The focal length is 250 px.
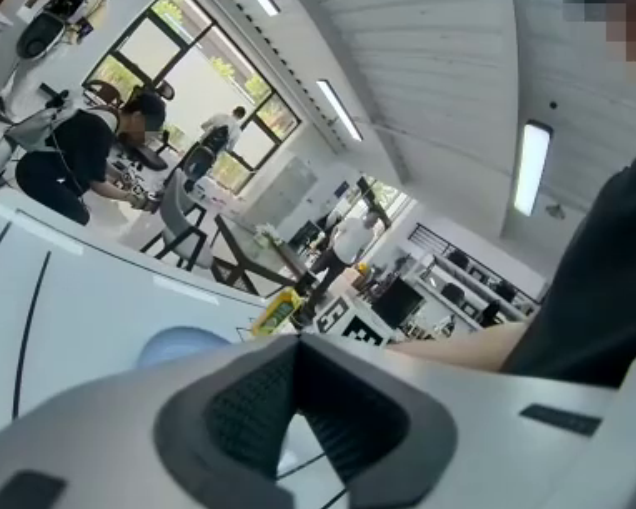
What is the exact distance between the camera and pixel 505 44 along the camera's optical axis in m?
1.03

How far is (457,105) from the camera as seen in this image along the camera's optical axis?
2046 millimetres

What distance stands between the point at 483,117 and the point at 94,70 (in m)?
4.96

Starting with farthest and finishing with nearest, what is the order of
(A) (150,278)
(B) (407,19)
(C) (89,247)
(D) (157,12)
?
(D) (157,12)
(B) (407,19)
(A) (150,278)
(C) (89,247)

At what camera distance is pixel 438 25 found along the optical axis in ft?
4.52

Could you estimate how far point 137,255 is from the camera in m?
0.46

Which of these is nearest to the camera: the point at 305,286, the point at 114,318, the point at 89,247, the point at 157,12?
the point at 114,318

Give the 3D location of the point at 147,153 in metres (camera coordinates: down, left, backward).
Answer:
(-1.011, 1.777, -2.136)

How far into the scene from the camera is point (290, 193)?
433.0cm

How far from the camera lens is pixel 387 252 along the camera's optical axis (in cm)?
445.4

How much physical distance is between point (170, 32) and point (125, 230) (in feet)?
10.78

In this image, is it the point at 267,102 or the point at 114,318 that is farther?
the point at 267,102

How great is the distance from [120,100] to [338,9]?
301.4 cm

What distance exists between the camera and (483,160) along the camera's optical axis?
95.21 inches

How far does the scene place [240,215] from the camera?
13.750 feet

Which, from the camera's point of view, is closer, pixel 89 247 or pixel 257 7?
pixel 89 247

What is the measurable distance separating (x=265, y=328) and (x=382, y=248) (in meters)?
4.11

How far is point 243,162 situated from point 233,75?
1.53 metres

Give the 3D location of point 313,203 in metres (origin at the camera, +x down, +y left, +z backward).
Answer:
(-0.936, 0.071, -4.576)

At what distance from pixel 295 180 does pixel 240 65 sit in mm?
2232

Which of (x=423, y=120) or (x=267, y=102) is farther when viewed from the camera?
(x=267, y=102)

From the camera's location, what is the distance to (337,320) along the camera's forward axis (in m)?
0.30

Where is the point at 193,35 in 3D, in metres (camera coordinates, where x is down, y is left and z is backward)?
(-3.344, 1.886, -2.713)
